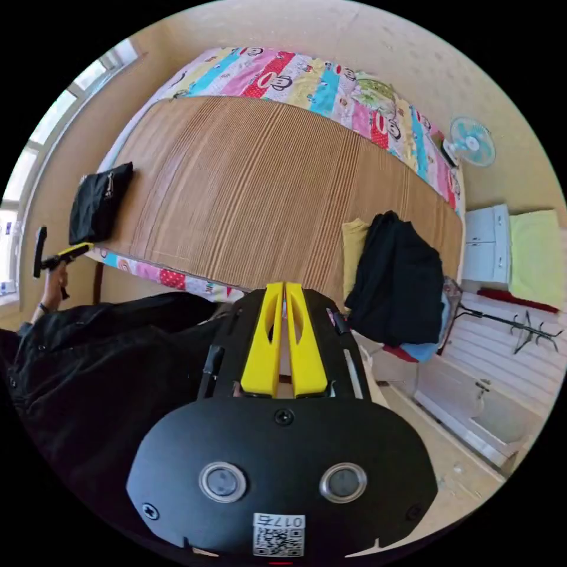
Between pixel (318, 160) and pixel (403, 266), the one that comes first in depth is pixel (403, 266).
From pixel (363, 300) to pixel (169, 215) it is 60.8 cm.
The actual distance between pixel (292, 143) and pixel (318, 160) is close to 10.4 cm.
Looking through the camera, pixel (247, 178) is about 41.7 cm away.
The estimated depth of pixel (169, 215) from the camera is 41.2 cm.
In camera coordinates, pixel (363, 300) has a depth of 38.2 cm.
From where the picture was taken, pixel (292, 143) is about 41.3 cm away.
